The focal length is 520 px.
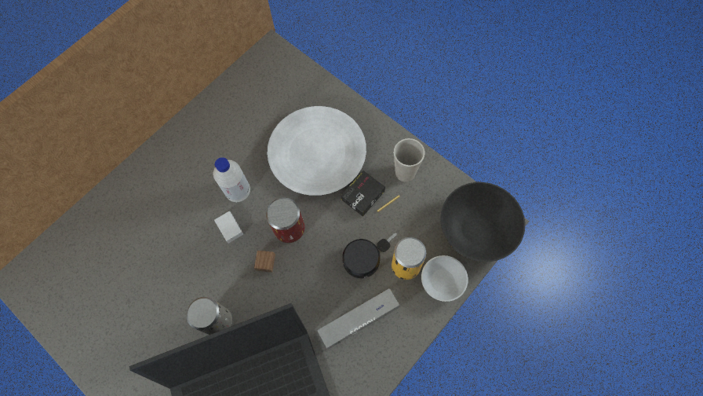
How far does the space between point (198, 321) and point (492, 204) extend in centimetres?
70.1

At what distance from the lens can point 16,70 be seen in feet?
7.932

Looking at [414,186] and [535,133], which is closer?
[414,186]

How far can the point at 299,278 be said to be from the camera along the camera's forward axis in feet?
3.885

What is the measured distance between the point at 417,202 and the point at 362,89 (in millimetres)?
1211

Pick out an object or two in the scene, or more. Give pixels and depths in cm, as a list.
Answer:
- plate (316, 150): 129.5 cm
- bowl (444, 278): 117.3 cm
- can (361, 258): 116.2 cm

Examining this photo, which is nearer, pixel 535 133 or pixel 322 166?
pixel 322 166

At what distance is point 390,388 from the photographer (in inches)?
43.13

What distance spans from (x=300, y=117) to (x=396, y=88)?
43.89 inches

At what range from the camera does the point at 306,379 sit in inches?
43.06

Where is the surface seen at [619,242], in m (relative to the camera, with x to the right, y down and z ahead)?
(1.063, 0.176, 2.062)

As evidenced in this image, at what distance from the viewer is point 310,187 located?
124.8 centimetres

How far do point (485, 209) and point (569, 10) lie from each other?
1.706 m

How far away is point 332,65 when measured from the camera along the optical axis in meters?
2.390

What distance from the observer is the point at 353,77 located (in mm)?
2365

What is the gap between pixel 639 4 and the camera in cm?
247.8

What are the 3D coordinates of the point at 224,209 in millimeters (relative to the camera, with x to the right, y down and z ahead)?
(-304, 27, 1248)

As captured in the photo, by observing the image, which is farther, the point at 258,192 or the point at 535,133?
the point at 535,133
